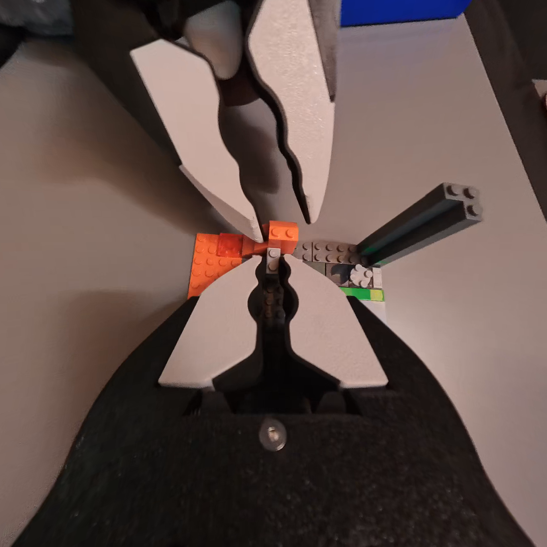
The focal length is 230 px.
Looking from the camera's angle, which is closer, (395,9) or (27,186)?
(27,186)

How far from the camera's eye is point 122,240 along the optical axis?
0.509 feet

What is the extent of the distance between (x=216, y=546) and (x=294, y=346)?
0.148 feet

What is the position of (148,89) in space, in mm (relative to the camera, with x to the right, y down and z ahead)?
(-50, -73, 91)

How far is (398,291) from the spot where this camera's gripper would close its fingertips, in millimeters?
93

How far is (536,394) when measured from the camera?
0.152 metres

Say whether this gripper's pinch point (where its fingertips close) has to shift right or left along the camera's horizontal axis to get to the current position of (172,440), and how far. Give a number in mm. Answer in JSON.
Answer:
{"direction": "left", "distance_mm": 21}

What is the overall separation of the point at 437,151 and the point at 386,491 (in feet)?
0.805

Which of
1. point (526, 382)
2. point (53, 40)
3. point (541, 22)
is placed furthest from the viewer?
point (541, 22)

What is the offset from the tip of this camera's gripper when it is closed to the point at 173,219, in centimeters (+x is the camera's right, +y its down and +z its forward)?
(-7.1, -3.0, 1.8)

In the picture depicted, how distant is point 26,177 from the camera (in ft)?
0.527

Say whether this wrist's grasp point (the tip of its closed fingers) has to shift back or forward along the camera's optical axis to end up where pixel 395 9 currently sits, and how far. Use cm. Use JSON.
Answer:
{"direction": "forward", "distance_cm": 7.9}

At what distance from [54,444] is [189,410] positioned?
0.423ft

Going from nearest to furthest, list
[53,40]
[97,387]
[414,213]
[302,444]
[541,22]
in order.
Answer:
[302,444] < [414,213] < [97,387] < [53,40] < [541,22]

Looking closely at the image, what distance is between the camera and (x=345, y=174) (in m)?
0.184

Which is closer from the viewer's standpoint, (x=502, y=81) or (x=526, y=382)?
(x=526, y=382)

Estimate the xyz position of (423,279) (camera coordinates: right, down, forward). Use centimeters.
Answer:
(10.9, 0.4, 16.7)

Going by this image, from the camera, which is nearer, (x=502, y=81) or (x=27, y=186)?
(x=27, y=186)

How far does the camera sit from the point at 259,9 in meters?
0.084

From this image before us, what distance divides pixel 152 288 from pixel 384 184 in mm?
190

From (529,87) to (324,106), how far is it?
288 mm

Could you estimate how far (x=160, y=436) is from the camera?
0.161 ft

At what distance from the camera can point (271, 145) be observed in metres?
0.185

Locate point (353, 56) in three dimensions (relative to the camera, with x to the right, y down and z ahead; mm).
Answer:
(76, -207, 219)

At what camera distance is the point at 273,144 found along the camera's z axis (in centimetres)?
18.6

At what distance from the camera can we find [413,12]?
22.9 centimetres

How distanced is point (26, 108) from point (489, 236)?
37.0cm
